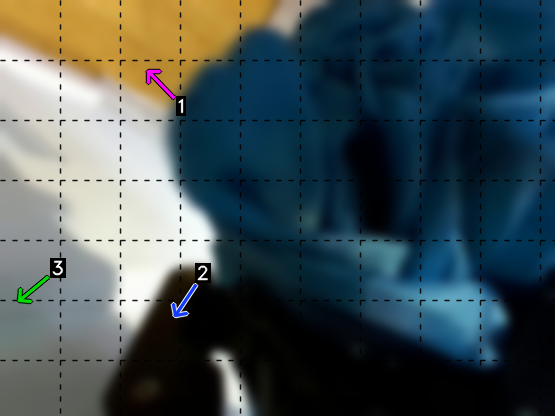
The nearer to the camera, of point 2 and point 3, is point 2.
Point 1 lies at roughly 1308 millimetres from the camera.
